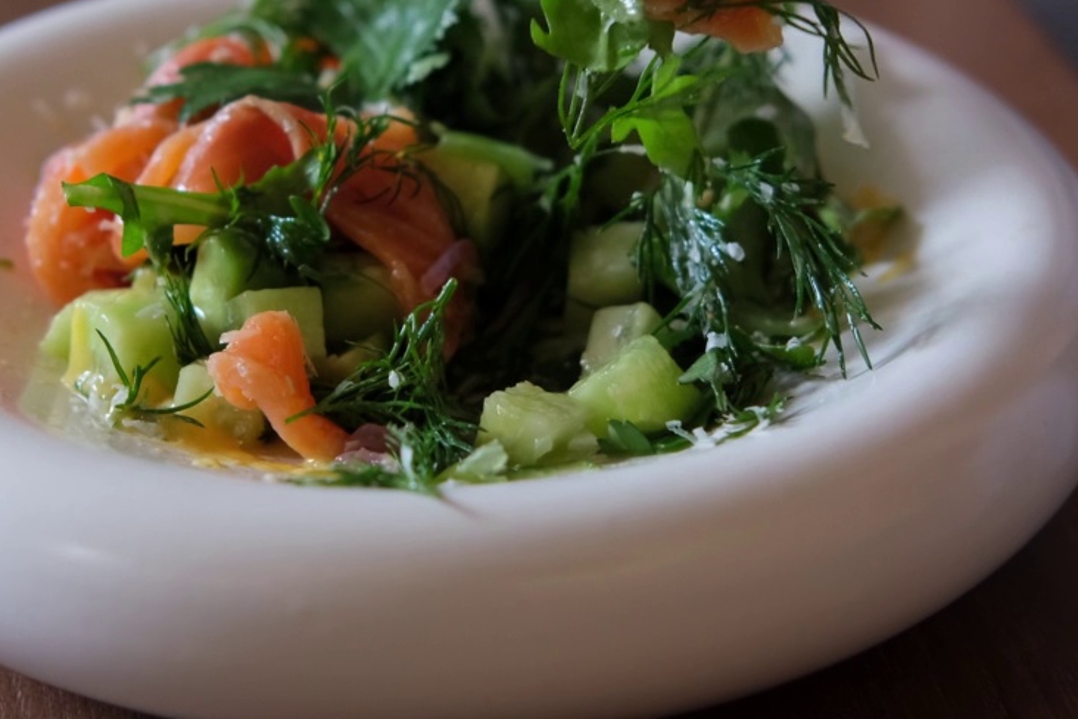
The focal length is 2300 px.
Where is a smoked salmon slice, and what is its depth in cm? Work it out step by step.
Pixel: (276, 383)
Endpoints: (237, 329), (330, 458)
Apparent size = sqrt((330 - 237)^2 + (458 - 329)^2) = 159 px
True size: about 2.7 cm
Depth = focal length * true size / apparent size = 2300 * 2.7 / 159 = 39.1 cm
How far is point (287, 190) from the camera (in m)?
0.421
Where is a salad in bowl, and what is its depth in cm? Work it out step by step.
Pixel: (469, 212)
Endpoints: (47, 333), (846, 121)
Apparent size = sqrt((846 - 47)^2 + (333 - 121)^2) = 827 px
True size: about 15.0 cm
Depth = focal length * true size / apparent size = 2300 * 15.0 / 827 = 41.7 cm
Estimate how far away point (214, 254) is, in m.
0.411
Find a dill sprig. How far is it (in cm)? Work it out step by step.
Pixel: (725, 268)
Endpoints: (697, 170), (801, 369)
Apparent size = sqrt((801 - 697)^2 + (369 - 170)^2) = 225 px
True size: about 4.0 cm
Depth = focal length * true size / apparent size = 2300 * 4.0 / 225 = 40.9 cm
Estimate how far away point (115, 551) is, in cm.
33.7
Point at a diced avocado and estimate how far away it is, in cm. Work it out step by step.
Pixel: (636, 389)
Endpoints: (570, 395), (695, 385)
Apparent size = sqrt((695 - 570)^2 + (395 - 385)^2) = 125 px
True size: about 2.1 cm
Depth = focal length * true size / apparent size = 2300 * 2.1 / 125 = 38.6 cm
